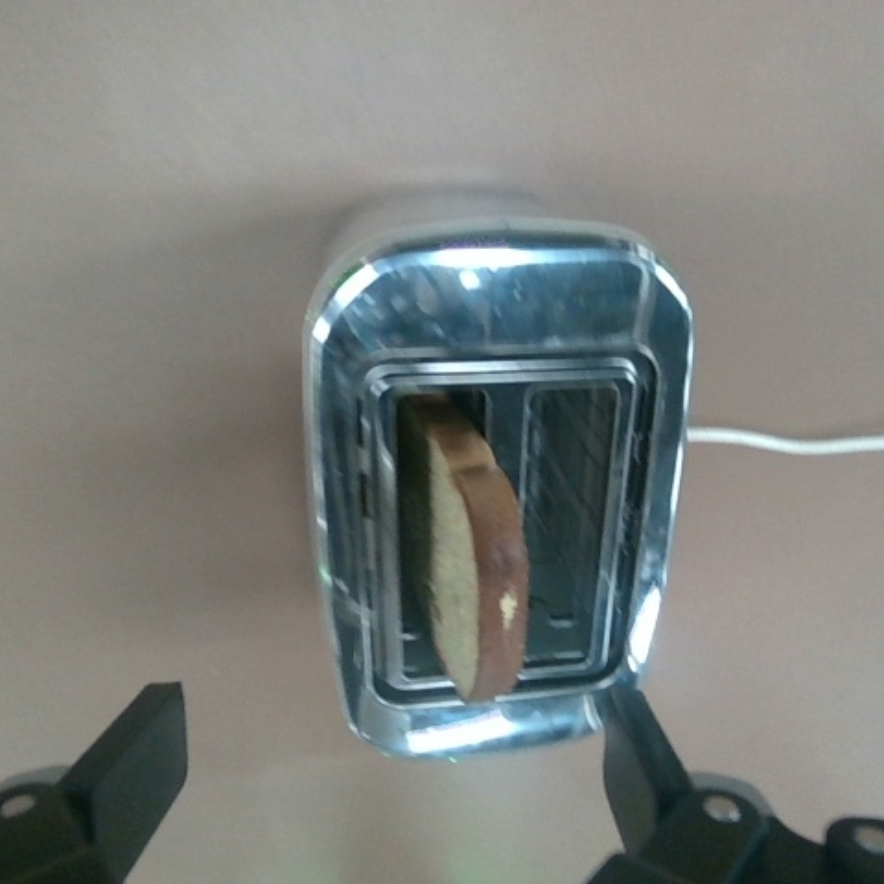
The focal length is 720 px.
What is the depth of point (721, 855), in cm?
9.4
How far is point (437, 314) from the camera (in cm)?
25.3
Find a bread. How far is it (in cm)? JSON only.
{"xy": [465, 551], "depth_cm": 25.8}
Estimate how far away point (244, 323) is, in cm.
42.7
